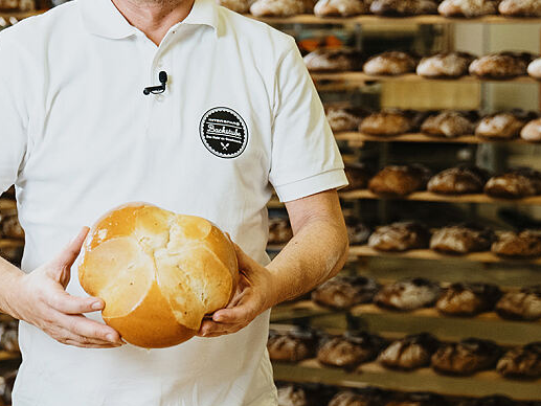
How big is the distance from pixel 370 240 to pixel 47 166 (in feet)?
8.33

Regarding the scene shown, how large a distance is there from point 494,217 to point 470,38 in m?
1.85

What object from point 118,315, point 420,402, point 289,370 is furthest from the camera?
point 289,370

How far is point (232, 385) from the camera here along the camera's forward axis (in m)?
1.85

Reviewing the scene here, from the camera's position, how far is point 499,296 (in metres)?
4.17

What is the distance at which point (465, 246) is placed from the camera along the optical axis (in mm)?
4124

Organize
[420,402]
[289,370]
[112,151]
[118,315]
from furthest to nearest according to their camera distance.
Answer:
[289,370]
[420,402]
[112,151]
[118,315]

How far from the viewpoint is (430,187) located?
4.19 m

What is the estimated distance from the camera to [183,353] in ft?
5.84

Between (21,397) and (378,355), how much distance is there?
2467mm

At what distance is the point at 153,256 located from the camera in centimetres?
138

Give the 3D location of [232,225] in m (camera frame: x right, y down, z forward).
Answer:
(-0.07, 0.04, 1.84)

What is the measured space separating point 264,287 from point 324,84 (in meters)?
2.85

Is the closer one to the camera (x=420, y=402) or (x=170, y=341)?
(x=170, y=341)

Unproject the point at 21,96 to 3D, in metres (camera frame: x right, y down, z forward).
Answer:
(-0.44, -0.19, 1.79)

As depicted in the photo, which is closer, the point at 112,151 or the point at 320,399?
the point at 112,151

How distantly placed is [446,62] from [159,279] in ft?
9.66

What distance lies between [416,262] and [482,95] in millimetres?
1227

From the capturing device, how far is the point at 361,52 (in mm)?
4321

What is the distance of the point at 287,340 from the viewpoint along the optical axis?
13.5ft

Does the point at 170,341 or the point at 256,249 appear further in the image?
the point at 256,249

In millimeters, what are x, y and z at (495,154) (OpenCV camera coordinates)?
(1737, -383, 8251)

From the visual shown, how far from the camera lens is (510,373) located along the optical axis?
13.3 feet
